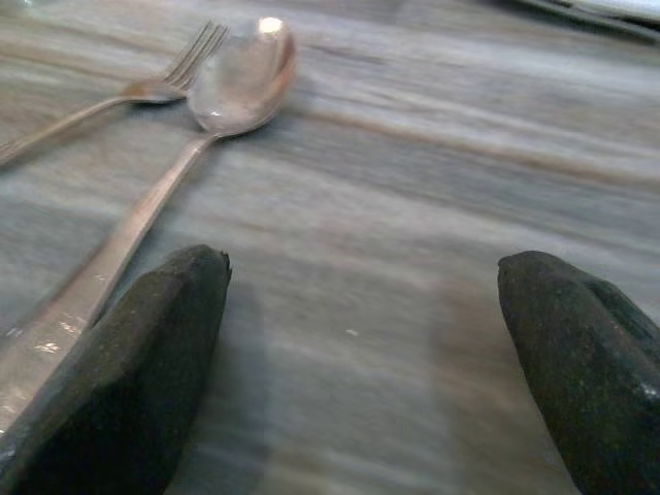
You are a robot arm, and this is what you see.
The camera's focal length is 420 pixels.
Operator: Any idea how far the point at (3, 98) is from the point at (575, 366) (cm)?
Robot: 21.4 centimeters
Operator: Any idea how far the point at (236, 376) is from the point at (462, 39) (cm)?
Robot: 24.6 centimeters
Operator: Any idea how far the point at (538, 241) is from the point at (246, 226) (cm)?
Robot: 9.0 centimeters
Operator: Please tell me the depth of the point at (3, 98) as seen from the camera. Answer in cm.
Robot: 16.6 centimeters
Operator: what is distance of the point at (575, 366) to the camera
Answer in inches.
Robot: 2.7 inches
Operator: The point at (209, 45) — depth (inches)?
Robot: 7.8 inches
